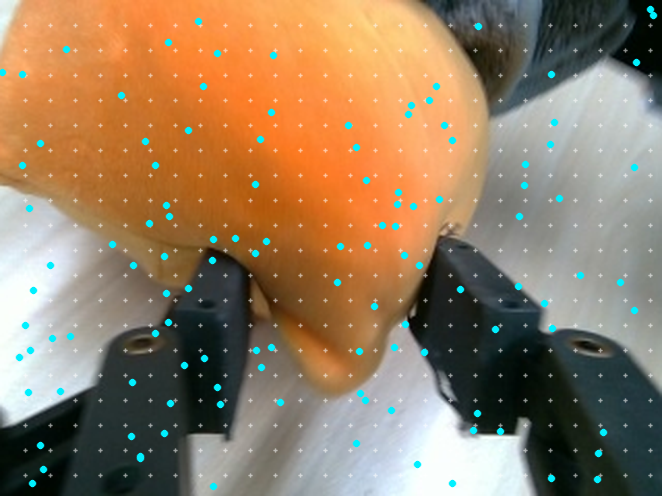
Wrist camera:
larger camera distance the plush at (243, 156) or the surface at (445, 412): The surface at (445, 412).
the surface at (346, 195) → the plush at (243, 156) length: 1.9 cm.
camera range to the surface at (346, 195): 7.6 cm.
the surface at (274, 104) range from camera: 8.4 cm.
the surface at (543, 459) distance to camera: 7.1 cm.
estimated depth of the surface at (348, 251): 7.9 cm.
